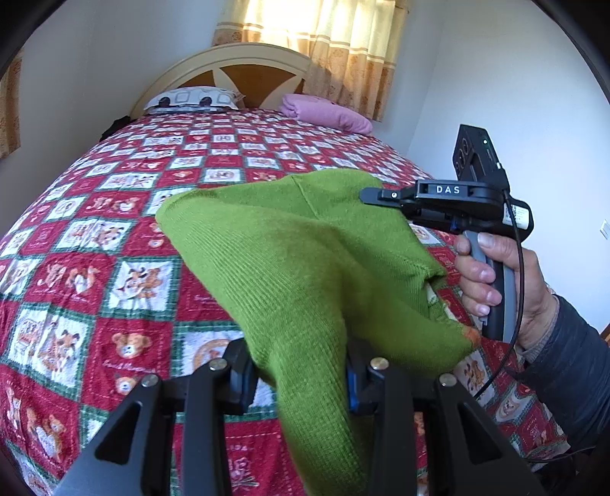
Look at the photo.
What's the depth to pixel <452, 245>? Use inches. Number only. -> 16.1
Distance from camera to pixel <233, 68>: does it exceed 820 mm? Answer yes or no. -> Yes
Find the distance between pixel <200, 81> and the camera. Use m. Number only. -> 1.200
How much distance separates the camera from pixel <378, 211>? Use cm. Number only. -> 20.8
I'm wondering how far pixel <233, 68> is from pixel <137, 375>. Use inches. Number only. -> 72.4
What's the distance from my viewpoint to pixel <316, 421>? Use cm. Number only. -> 7.1
